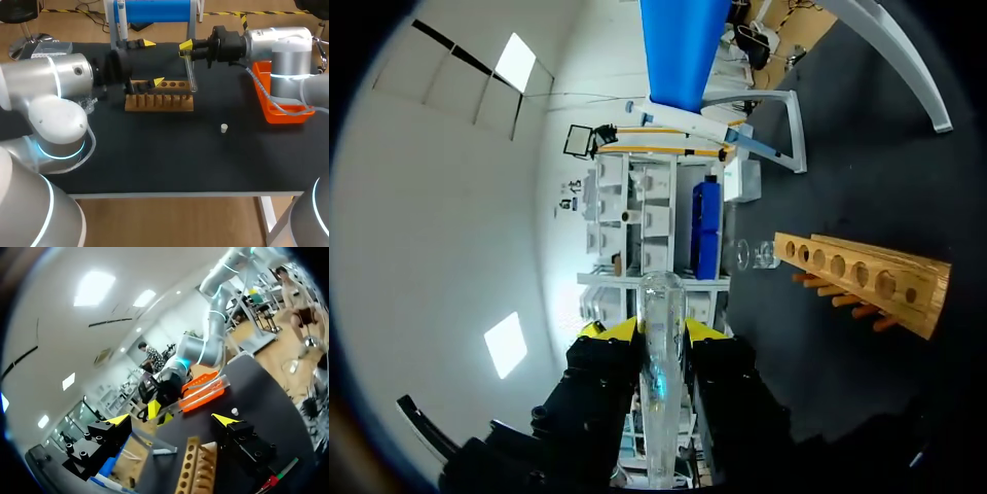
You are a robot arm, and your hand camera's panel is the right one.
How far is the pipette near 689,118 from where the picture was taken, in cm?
25.5 cm
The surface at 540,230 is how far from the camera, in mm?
2427 mm
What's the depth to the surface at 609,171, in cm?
180.8 cm
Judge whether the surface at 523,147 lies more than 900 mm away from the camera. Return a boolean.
true
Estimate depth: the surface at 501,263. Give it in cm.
177.3 cm
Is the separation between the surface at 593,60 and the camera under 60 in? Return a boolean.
false
